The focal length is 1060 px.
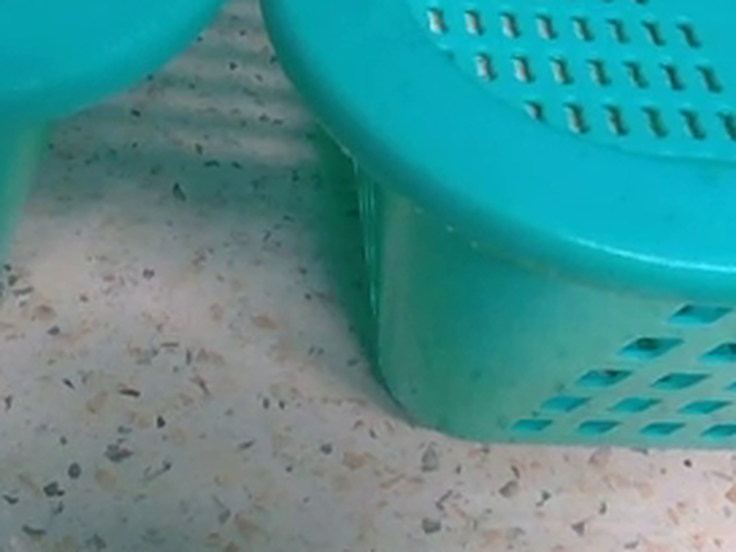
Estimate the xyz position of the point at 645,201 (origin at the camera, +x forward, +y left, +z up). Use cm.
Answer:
(8.9, -2.2, 0.6)

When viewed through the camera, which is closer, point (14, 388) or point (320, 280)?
point (14, 388)

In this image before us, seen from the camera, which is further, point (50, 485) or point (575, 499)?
point (575, 499)

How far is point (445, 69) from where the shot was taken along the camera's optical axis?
93 mm

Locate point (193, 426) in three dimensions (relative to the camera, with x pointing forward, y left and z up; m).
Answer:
(0.184, 0.030, -0.026)

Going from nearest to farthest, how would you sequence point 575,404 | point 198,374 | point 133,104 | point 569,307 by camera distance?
point 569,307, point 575,404, point 198,374, point 133,104

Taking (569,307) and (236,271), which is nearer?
(569,307)

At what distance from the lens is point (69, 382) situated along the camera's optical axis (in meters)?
0.183

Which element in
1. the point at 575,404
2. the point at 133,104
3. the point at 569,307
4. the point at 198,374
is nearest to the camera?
the point at 569,307

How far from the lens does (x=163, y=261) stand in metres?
0.201

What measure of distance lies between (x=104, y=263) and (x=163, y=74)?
2.08 inches

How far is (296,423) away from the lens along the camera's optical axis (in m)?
0.189

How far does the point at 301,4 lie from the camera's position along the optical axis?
94 mm

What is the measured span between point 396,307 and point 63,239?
0.247ft

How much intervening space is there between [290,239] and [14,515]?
7.5 centimetres

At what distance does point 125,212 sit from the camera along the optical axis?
20.6 cm

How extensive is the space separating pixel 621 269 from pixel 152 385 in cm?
11.7

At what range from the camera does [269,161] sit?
0.221 metres

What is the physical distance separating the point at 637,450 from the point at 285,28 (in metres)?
0.130

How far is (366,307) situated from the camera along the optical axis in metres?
0.205

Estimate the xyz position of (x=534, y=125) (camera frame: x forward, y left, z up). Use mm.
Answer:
(91, -14, 13)

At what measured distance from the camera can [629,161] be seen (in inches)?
3.58
